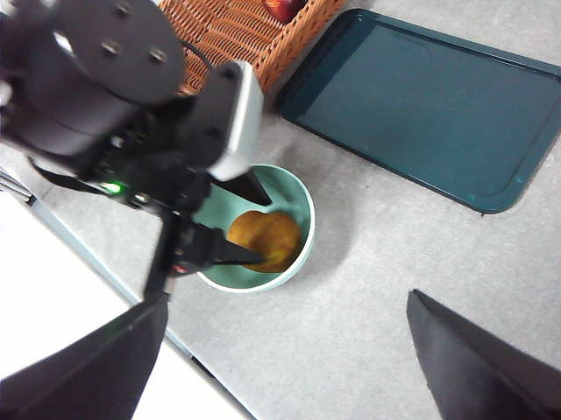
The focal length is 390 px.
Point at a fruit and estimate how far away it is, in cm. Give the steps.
Pixel: (263, 239)
Edges: (263, 213), (263, 272)
Span in pixels = 272 - 213 = 59 px
Real span ≈ 5.3 cm
Depth = focal length · real span / span in pixels = 390 · 5.3 / 59 = 35.0 cm
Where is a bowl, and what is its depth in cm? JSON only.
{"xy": [298, 206], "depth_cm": 37.0}
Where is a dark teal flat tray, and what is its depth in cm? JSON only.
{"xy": [421, 105], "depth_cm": 40.1}
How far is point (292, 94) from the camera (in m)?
0.454
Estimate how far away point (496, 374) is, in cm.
7.8
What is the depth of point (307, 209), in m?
0.346
